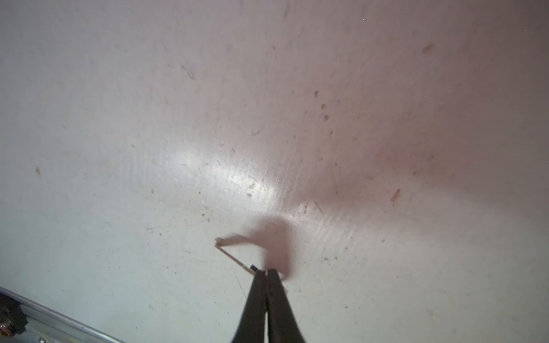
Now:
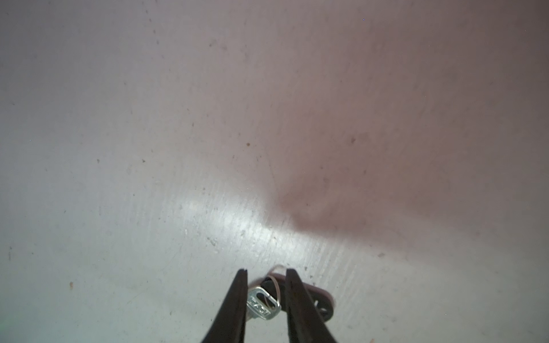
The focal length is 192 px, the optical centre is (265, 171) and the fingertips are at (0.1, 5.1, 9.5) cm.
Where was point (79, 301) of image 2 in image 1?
[53, 192]
